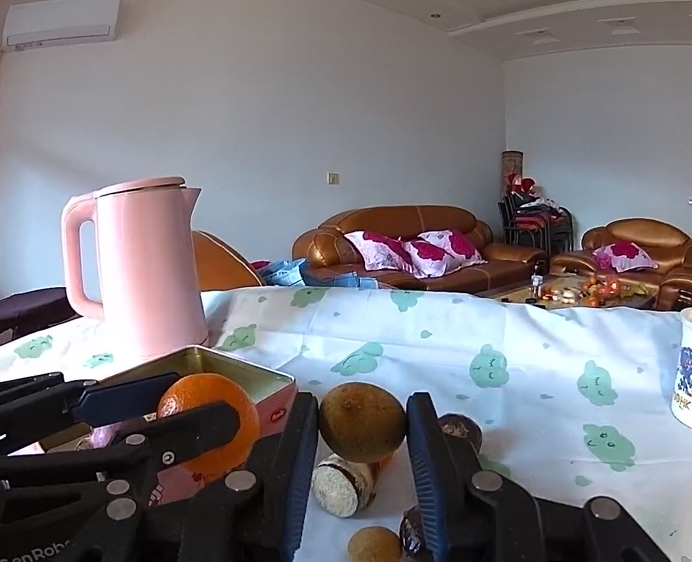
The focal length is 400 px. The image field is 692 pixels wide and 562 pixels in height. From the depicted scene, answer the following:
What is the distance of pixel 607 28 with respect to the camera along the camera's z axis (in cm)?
273.0

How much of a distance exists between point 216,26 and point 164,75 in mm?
555

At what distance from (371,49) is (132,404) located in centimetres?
369.9

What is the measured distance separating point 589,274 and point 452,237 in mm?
1208

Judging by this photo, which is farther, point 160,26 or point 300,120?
point 300,120

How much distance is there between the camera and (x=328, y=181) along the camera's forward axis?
3.097 meters

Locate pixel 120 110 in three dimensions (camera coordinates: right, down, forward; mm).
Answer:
(-1457, -1114, 2112)

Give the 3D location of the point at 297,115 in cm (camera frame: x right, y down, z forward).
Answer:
(-37.3, -126.6, 286.3)

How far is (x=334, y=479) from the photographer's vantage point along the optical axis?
21.4 centimetres

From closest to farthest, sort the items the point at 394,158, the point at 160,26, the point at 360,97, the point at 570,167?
the point at 160,26 → the point at 360,97 → the point at 394,158 → the point at 570,167

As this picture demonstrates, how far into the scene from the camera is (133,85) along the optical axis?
212.4 centimetres

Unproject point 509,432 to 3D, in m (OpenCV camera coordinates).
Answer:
(0.134, 0.123, 0.291)

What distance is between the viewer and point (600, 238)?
10.884ft

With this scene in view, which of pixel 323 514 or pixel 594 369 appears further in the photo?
pixel 594 369

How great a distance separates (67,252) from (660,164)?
444.6 centimetres

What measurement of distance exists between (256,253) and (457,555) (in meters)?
2.852

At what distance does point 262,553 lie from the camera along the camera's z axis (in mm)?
63

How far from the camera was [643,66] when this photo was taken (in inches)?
111.78

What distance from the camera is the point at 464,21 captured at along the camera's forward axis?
3380mm

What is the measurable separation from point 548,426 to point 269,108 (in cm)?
290.4

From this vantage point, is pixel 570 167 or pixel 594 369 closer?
pixel 594 369

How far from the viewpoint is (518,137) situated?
4255 mm

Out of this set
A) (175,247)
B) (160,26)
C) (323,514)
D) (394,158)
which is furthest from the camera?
(394,158)
